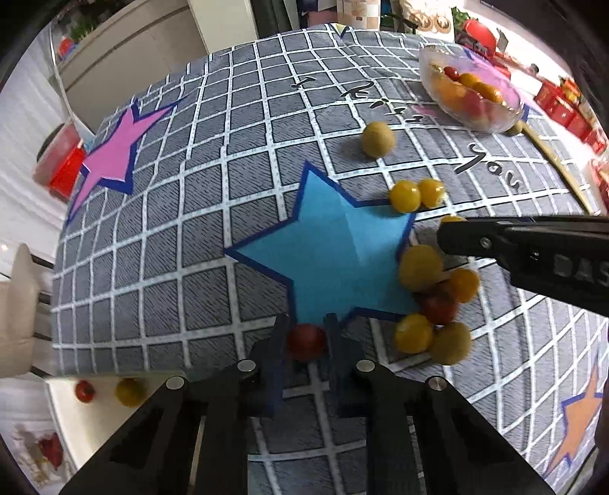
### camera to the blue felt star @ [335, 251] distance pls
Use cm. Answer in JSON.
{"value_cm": 14.3}

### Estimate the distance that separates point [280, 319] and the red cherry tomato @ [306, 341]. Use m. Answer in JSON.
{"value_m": 0.017}

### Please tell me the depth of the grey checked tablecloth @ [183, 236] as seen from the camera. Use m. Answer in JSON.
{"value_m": 0.157}

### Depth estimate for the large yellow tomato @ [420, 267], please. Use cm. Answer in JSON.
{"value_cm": 11.5}

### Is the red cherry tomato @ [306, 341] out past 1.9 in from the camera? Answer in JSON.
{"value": true}

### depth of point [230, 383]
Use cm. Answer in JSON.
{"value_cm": 6.9}

